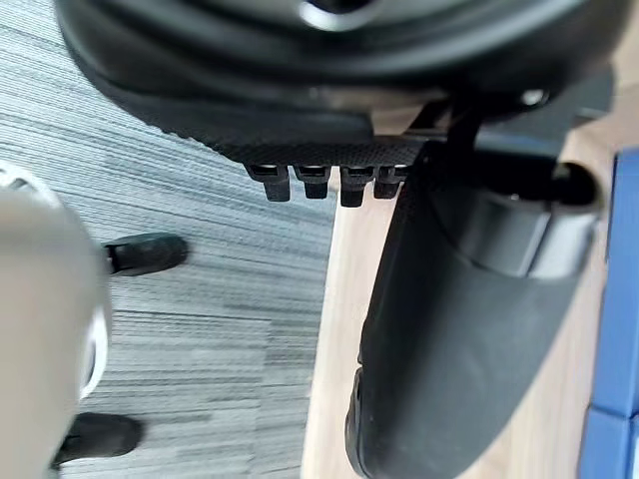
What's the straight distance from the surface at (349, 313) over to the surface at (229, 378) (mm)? 269
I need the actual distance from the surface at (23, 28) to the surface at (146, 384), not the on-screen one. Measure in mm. 592
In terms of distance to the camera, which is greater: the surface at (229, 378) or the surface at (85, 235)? surface at (229, 378)
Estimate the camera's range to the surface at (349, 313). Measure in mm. 635
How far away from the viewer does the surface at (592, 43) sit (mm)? 38
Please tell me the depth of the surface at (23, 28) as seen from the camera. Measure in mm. 426
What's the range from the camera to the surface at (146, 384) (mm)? 512
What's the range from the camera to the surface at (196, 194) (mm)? 544
